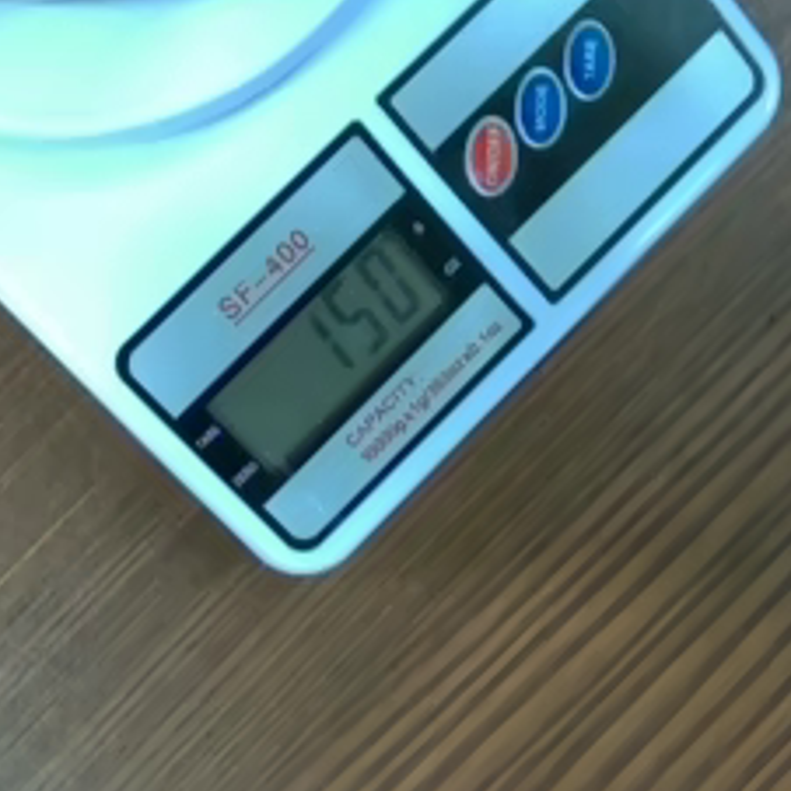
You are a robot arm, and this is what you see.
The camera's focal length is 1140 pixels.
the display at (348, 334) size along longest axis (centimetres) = 5
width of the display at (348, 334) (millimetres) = 20
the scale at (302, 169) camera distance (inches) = 9
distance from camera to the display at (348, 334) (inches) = 9
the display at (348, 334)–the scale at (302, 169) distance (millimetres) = 33
